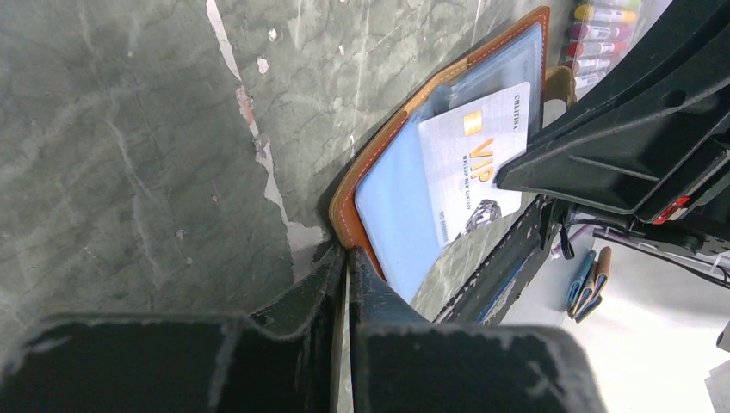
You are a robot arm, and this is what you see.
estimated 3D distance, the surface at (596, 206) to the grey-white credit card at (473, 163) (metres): 0.079
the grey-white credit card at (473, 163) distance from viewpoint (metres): 0.181
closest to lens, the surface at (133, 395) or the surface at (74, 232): surface at (133, 395)
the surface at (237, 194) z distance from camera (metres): 0.111
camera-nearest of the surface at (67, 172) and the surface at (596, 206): surface at (67, 172)
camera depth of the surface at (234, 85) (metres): 0.100
